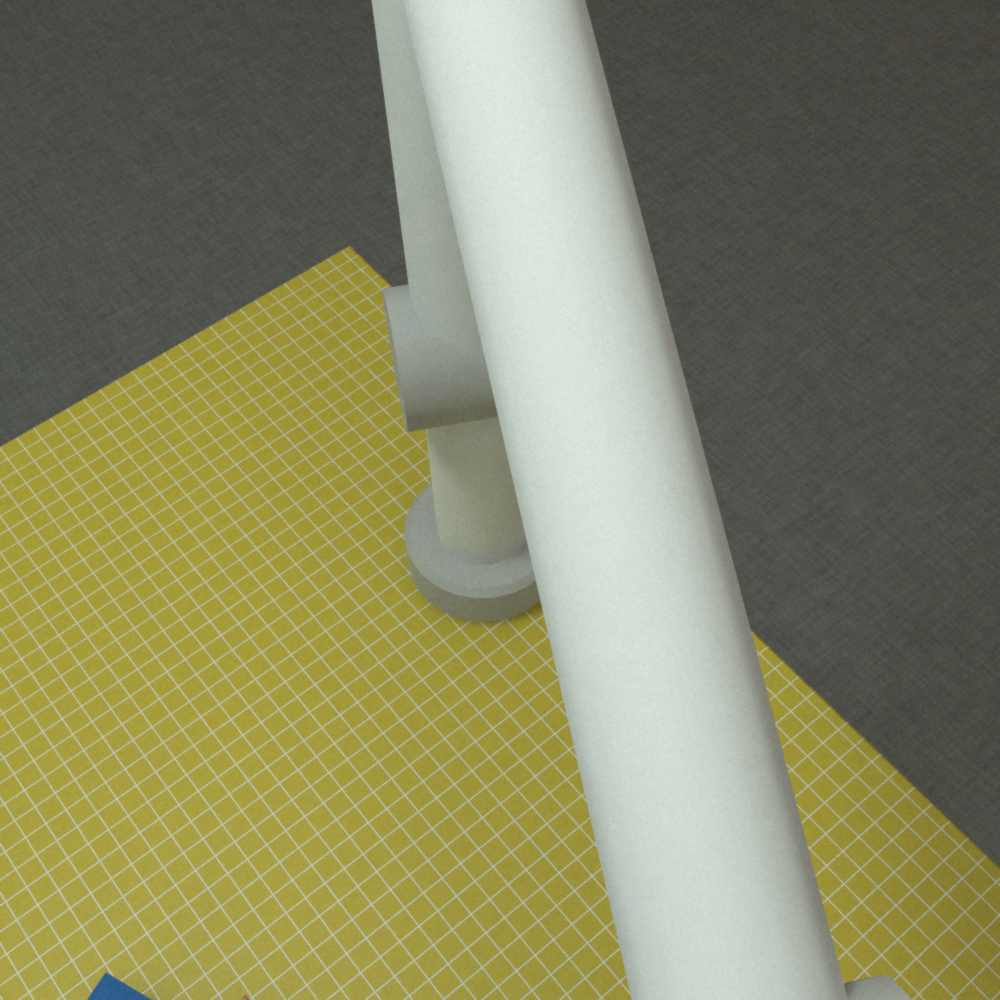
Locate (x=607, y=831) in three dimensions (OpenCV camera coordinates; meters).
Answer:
(0.027, 0.083, 0.337)

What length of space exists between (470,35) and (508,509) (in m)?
0.364

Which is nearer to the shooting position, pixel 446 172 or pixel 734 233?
pixel 446 172

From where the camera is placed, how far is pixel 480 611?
2.481ft

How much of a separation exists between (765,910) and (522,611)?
0.452 metres

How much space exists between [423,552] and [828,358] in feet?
4.093

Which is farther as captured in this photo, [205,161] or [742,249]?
[205,161]

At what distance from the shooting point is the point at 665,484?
34.4 cm

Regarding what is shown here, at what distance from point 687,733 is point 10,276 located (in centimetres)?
188.0

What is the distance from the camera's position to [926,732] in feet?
5.128

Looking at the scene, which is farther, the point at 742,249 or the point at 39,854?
the point at 742,249

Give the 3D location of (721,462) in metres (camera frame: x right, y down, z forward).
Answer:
(0.293, -0.050, 1.782)

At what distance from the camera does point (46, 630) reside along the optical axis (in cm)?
77.4

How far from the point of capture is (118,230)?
2.046 metres

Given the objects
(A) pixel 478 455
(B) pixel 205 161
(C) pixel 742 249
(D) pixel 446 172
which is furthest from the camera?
(B) pixel 205 161

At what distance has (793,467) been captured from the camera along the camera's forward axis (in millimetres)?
1775

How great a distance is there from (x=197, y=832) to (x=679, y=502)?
0.448 m

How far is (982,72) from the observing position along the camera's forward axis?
7.229 feet

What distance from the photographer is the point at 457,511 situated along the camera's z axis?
0.711 m

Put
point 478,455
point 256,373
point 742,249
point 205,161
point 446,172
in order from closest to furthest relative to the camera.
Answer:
point 446,172
point 478,455
point 256,373
point 742,249
point 205,161

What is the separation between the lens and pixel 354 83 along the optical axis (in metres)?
2.223

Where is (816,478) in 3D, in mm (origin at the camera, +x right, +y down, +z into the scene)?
(414, -28, 1764)

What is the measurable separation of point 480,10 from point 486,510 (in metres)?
0.360
